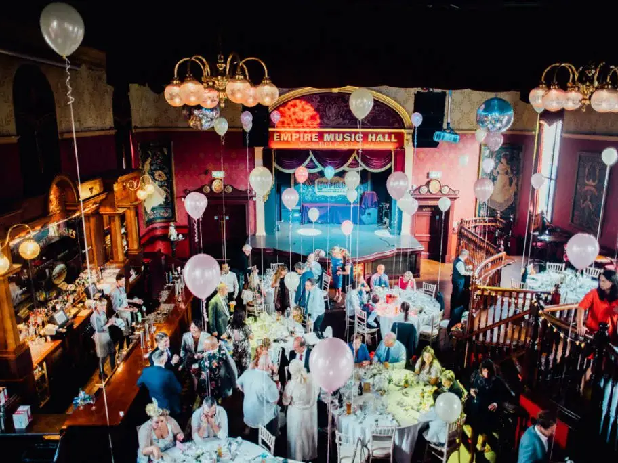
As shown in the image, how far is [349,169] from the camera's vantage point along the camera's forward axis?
1465 centimetres

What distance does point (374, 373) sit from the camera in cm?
602

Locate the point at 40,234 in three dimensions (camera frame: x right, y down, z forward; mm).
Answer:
(-4238, 48, 7079)

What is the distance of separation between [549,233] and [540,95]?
7246mm

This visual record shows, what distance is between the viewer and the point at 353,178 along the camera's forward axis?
408 inches

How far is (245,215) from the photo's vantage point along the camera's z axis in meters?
13.8

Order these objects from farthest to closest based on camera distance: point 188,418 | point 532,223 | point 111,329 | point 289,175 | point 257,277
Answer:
point 289,175 > point 532,223 > point 257,277 > point 111,329 > point 188,418

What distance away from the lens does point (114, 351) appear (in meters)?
7.55

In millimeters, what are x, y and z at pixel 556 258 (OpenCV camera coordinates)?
(6128, 679, 10950)

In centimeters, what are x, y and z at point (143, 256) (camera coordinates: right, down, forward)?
(-411, 63, 1110)

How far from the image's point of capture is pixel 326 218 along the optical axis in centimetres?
1666

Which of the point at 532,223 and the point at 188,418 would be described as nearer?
the point at 188,418

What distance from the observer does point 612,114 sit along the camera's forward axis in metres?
9.29

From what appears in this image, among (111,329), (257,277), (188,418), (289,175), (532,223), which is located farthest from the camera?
(289,175)

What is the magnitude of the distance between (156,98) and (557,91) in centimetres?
1100

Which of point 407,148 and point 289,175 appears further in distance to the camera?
point 289,175

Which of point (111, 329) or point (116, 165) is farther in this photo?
point (116, 165)

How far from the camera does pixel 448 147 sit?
13442 mm

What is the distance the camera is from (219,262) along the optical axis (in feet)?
44.1

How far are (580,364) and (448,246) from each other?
8975 millimetres

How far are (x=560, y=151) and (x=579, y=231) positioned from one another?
2.32m

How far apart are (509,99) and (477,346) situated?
9126mm

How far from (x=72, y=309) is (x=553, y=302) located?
8.38 m
